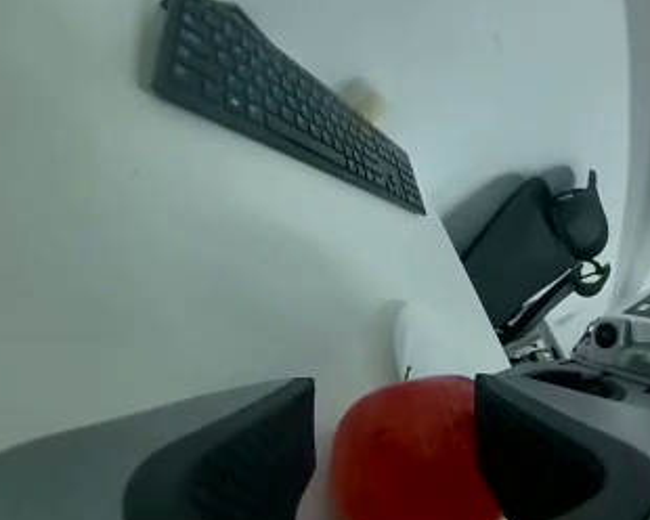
- Which is further off, the point at column 191, row 347 or the point at column 518, row 256?
- The point at column 518, row 256 sits farther back.
- Which is further off, the point at column 237, row 7 or the point at column 170, row 149?
- The point at column 237, row 7 sits farther back.
- Which is further off, the point at column 141, row 160 or the point at column 242, row 99?
- The point at column 242, row 99 sits farther back.
- What's the distance to the point at column 542, row 152 from the camera position?
- It's about 25.2in away.
- The point at column 518, row 256 and the point at column 237, row 7: distance?
- That's roughly 35.6in.
- distance the point at column 141, row 160 and the point at column 191, row 347
- 3.9in
- Tell me the distance between the point at column 542, row 152 and the point at column 170, row 149.
- Looks like 31.7in.
